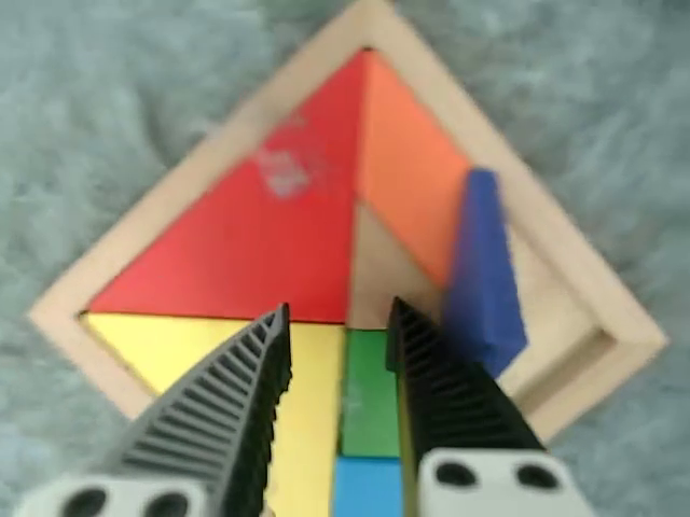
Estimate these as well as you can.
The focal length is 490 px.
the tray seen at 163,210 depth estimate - 0.126 m
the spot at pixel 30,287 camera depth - 0.137 m
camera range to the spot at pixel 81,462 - 0.143 m
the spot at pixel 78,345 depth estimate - 0.131 m
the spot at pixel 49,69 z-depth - 0.130 m
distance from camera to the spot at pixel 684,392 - 0.139 m
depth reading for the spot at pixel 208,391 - 0.095 m
